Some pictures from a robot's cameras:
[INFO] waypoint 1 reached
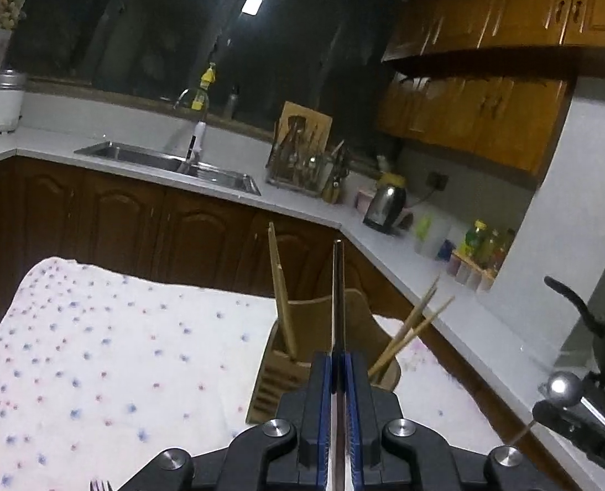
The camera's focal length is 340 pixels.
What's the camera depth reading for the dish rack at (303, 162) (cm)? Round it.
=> approximately 175cm
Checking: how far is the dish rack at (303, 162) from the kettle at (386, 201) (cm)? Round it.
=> approximately 47cm
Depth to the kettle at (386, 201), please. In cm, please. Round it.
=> approximately 160cm
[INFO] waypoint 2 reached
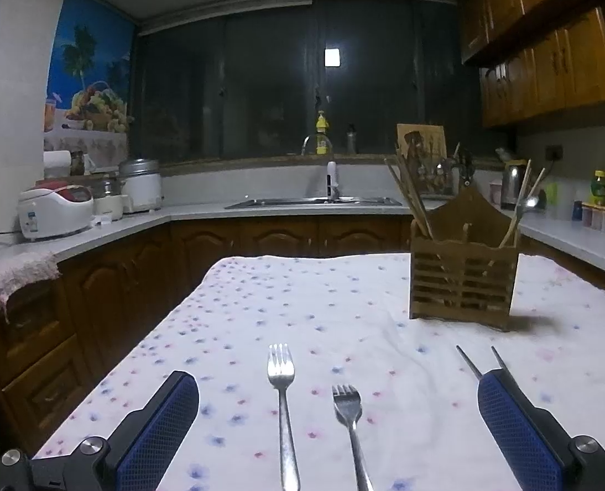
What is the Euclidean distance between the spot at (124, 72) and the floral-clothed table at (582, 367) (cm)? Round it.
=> approximately 277cm
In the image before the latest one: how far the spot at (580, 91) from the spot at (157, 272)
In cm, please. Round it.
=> approximately 179cm
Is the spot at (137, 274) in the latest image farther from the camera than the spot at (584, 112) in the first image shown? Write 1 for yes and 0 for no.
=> 1
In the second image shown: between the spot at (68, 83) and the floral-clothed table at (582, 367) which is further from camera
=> the spot at (68, 83)
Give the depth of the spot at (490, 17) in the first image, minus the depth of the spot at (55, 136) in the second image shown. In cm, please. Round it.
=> -40cm
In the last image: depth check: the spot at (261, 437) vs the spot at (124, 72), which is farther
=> the spot at (124, 72)
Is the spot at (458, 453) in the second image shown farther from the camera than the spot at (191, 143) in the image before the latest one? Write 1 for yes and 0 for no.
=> 0
